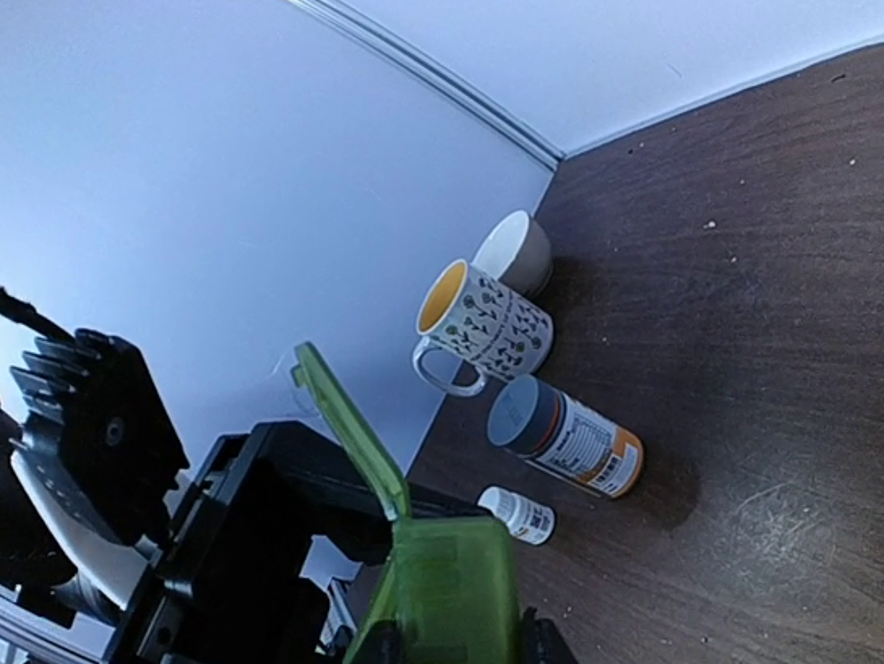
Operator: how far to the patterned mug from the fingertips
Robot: Around 0.438 meters
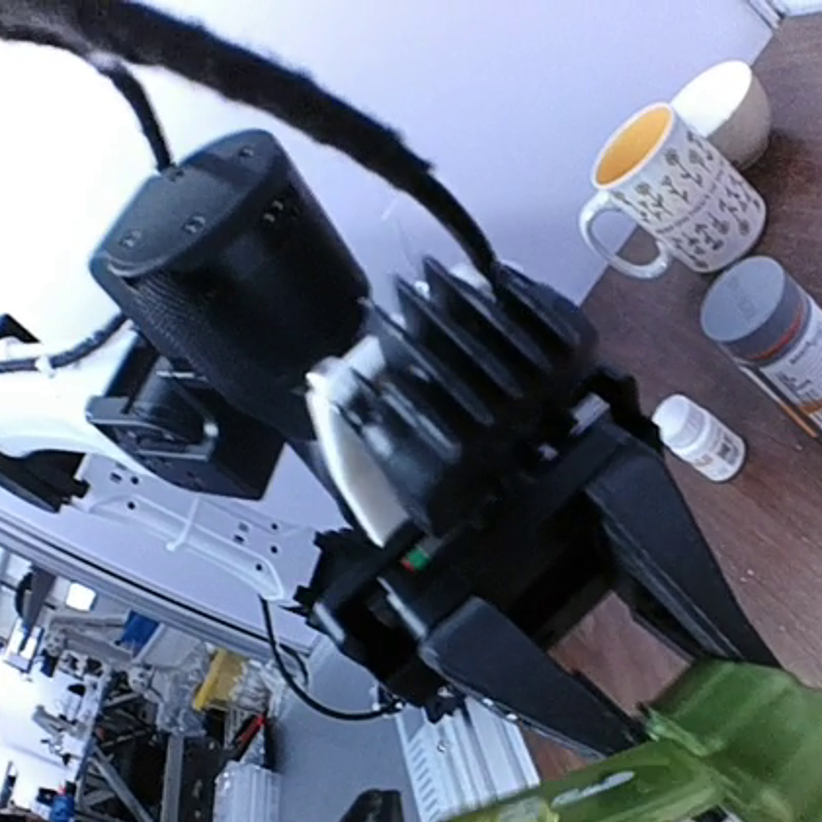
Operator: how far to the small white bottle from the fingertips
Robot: Around 0.320 meters
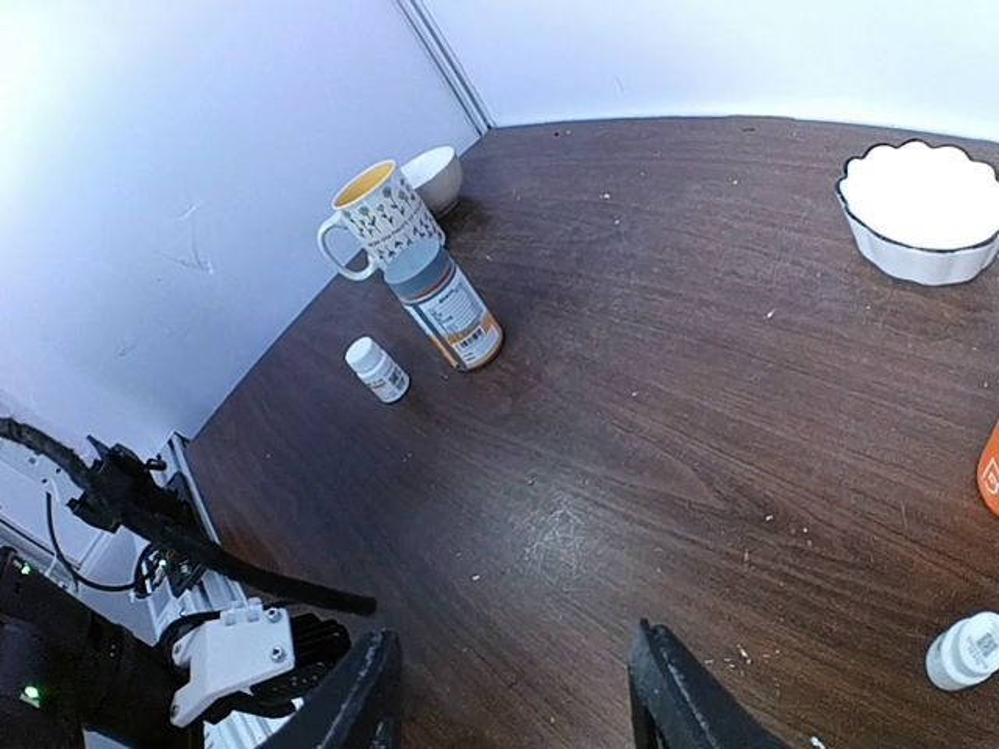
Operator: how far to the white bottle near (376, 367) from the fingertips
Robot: Around 0.381 meters
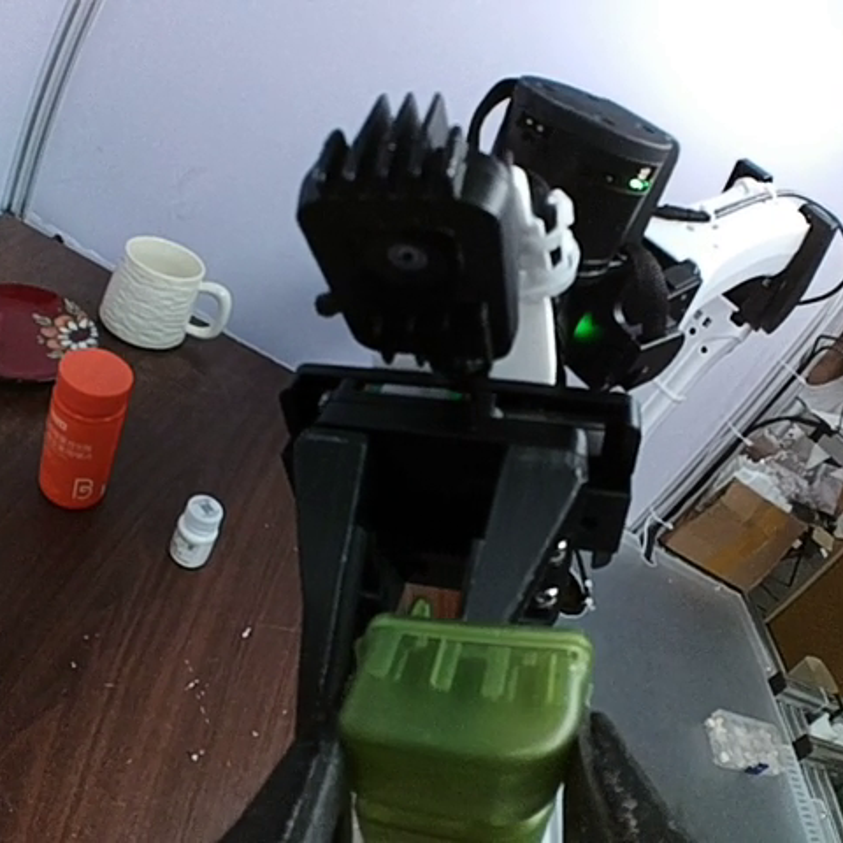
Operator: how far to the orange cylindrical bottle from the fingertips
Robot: Around 0.324 meters
